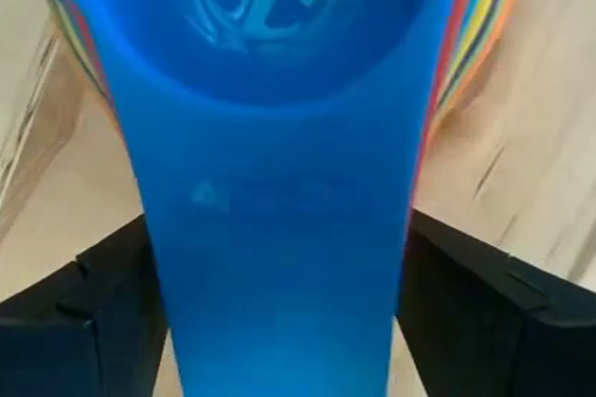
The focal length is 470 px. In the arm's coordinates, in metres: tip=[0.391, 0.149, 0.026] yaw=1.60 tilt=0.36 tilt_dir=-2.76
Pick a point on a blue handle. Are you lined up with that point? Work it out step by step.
Blue handle: at (272, 210)
Spot straight below the gripper: (283, 218)
Offset right in the picture ≈ -0.001 m
Offset up in the picture ≈ 0.008 m
Picture right, in the arm's axes = (cos(yaw), sin(yaw)) = (cos(1.60), sin(1.60)) = (-0.029, 1.000)
Picture up, in the arm's axes = (-sin(yaw), cos(yaw)) = (-1.000, -0.029)
Move = offset right × picture right + offset up × picture up = -0.001 × (-0.029, 1.000) + 0.008 × (-1.000, -0.029) = (-0.008, -0.001) m
Goal = tip + move = (0.391, 0.149) + (-0.008, -0.001) = (0.383, 0.148) m
Length of the move = √((-0.008)² + (-0.001)²) = 0.008 m
Lined up (within 0.02 m)? 0.008 < 0.02, so yes
